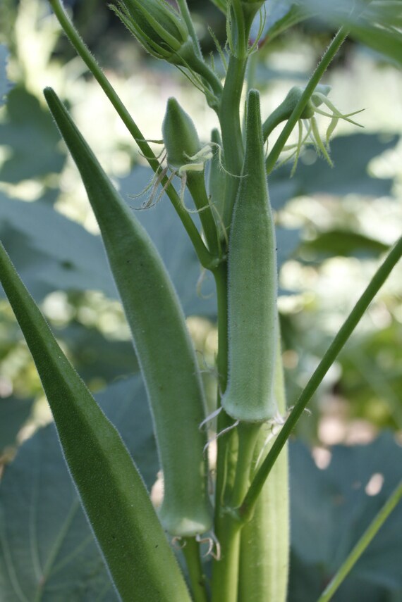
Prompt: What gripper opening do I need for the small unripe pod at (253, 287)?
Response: 1.6cm.

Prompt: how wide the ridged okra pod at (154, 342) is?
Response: 1.9cm.

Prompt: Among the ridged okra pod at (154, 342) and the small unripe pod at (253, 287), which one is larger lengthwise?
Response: The ridged okra pod.

